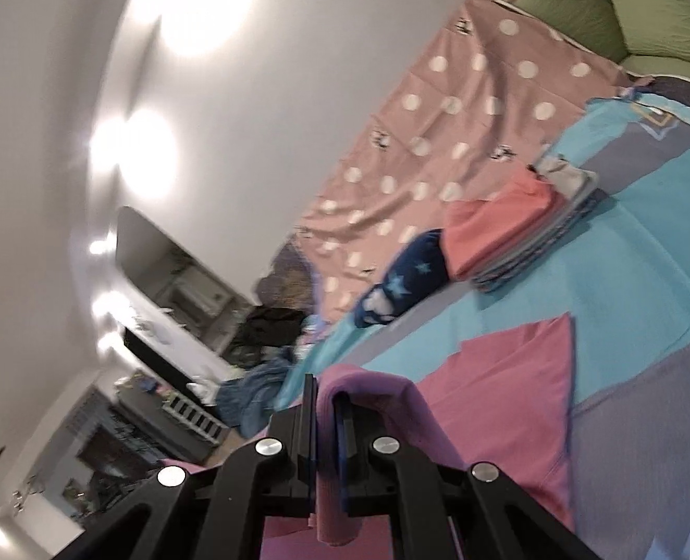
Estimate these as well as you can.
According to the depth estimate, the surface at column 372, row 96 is 1.20 m from the camera.
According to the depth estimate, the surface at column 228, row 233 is 1.93 m from the camera.
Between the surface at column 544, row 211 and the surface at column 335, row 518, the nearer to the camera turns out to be the surface at column 335, row 518.
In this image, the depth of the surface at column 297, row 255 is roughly 1.60 m.
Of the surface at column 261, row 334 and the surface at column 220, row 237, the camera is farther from the surface at column 220, row 237.
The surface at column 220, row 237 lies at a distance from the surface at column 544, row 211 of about 1.96 m.
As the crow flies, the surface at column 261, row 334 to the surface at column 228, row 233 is 0.77 m.
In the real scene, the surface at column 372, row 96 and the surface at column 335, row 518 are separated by 1.41 m, point to point.
